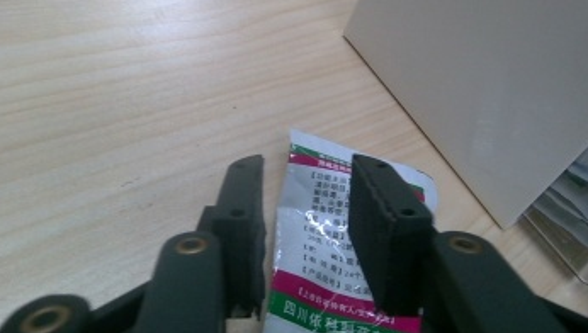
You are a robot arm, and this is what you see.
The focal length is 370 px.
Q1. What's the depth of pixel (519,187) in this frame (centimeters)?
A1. Its depth is about 14.8 cm.

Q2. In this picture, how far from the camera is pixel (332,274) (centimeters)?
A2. That's 11.9 cm.

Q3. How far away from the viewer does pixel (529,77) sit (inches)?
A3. I'd say 5.2 in.

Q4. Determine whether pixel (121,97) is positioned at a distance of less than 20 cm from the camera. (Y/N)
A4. Y.

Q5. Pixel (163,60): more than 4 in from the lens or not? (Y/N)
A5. Y.

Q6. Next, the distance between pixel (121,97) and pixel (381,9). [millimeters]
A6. I get 122 mm.

